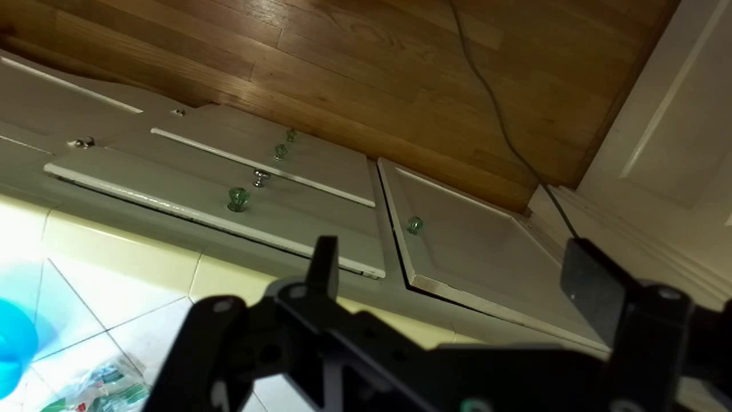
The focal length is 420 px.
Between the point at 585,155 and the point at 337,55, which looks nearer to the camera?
the point at 337,55

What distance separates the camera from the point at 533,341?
575 millimetres

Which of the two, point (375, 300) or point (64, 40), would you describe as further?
point (64, 40)

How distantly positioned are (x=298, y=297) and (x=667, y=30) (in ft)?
5.01

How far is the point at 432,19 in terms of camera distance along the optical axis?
1.20 m

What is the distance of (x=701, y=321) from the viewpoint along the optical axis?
4.41 inches

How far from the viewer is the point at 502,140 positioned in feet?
4.35

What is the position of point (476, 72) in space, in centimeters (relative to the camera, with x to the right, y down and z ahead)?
(32.1, -40.3, 125.3)

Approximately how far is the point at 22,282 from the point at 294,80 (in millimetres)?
909

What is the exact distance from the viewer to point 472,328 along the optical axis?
538mm

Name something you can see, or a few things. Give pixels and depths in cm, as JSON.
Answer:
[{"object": "bowl", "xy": [14, 343], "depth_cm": 46.2}]

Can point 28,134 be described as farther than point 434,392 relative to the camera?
Yes

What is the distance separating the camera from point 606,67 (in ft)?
4.16

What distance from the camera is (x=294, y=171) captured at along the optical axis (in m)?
0.84

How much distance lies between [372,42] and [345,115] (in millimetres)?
223

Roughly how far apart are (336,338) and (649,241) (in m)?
1.17

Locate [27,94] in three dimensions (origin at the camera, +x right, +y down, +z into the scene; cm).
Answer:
(-59.9, -19.9, 73.8)

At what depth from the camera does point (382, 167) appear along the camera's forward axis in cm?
119.9
